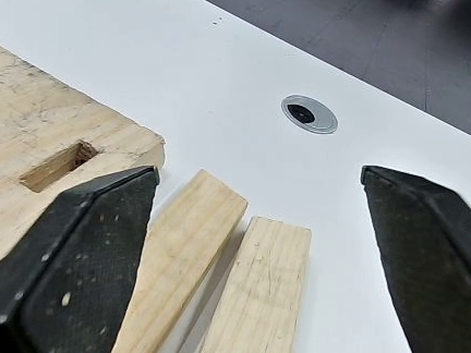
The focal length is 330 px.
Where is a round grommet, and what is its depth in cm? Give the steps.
Pixel: (309, 113)
Edge pixels: (282, 101), (336, 128)
Size in pixels = √((336 - 282)² + (128 - 101)²) = 60 px
Physical size ≈ 5.9 cm
Depth = focal length · physical size / size in pixels = 330 · 5.9 / 60 = 32.5 cm
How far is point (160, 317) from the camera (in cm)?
13.3
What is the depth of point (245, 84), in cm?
32.7
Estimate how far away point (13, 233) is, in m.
0.134
